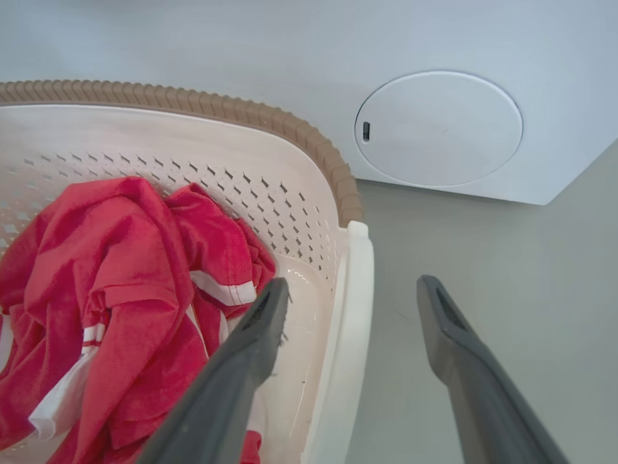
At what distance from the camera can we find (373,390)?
23.9 centimetres

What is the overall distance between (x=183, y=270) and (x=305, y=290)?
0.314 feet

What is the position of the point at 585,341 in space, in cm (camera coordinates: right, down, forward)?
(22.3, 8.7, 22.0)

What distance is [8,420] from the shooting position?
0.635 feet

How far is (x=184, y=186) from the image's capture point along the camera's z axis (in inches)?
9.17

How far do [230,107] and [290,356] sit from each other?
188 millimetres

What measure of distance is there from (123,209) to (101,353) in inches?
3.46

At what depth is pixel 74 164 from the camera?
230 millimetres

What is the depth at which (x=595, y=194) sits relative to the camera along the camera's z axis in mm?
269

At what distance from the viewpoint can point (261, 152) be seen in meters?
0.19

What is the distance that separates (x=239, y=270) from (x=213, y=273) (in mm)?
18

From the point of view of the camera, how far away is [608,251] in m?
0.24

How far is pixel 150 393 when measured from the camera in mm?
196

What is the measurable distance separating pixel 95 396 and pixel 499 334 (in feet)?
0.93

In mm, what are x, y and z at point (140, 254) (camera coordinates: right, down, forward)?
(-104, 15, 208)

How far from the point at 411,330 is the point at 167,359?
18.2cm

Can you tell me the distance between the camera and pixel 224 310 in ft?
0.80

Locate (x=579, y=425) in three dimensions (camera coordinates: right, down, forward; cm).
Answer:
(20.1, 14.4, 19.7)
